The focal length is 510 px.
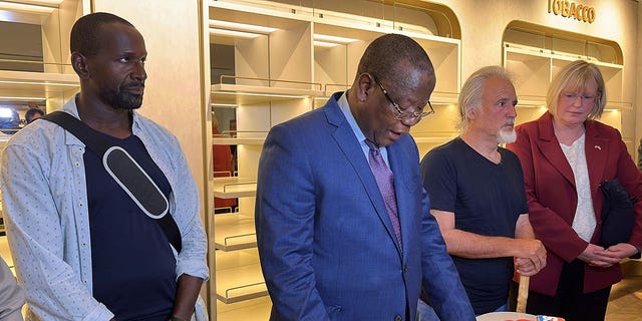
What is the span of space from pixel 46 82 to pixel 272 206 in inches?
59.9

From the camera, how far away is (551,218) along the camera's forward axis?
223cm

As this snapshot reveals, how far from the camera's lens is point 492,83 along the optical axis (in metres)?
2.09

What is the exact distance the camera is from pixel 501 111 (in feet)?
6.73

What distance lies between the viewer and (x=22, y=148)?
1.37 meters

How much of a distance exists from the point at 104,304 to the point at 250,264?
181cm

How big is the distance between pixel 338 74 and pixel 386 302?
8.51 ft

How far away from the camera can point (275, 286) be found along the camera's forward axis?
1.20 meters

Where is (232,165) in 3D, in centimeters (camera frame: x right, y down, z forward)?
(-56, 3, 324)

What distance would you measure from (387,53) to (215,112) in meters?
2.02

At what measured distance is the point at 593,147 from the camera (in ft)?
7.70

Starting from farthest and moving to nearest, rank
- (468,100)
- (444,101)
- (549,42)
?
(549,42) → (444,101) → (468,100)

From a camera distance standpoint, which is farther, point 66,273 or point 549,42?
point 549,42

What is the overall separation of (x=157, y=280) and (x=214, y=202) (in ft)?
4.67

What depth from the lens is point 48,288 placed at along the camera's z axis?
4.35ft

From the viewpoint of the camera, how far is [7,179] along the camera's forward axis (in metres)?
1.38

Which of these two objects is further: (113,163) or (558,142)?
(558,142)

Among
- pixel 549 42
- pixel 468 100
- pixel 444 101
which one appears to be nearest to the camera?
pixel 468 100

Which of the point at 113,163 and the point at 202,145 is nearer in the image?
the point at 113,163

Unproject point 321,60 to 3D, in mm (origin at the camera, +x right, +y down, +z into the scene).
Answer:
(4, -716, 3695)

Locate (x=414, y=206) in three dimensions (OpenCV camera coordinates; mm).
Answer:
(243, 118, 1332)

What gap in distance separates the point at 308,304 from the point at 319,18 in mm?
2223

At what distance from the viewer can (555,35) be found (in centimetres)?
523
